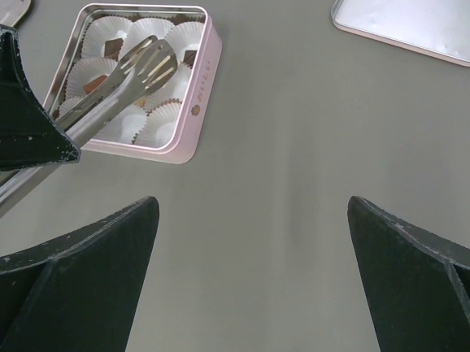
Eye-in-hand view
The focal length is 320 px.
Q: Would lifting the tray seen at (440, 10) straight up in the picture leave it on the left side of the image?
A: no
Q: To centre the brown chocolate seen at (112, 46) by extending the frame, which side should I extend, right or left?
A: left
Q: To slide the tray seen at (440, 10) away from the centre of the photo, which side of it should you push on, left or right?
A: left
